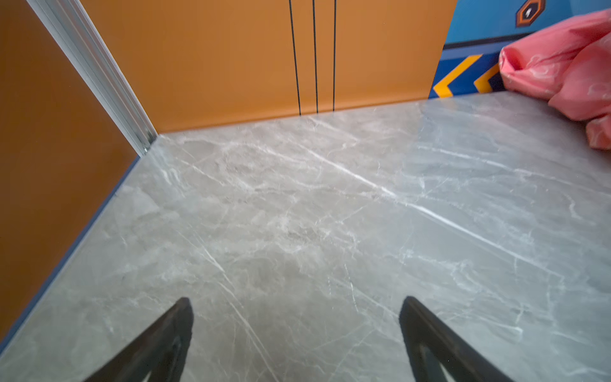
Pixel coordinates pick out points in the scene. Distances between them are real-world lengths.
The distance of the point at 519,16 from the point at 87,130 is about 0.767 metres.
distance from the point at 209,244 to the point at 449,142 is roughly 0.364 metres
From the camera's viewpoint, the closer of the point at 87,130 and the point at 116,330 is the point at 116,330.
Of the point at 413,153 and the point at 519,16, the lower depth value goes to the point at 413,153.
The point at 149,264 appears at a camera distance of 0.238 metres.
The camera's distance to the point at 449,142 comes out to 0.326 metres.
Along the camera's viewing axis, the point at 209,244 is 0.247 metres out.
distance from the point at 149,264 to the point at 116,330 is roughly 0.060 metres
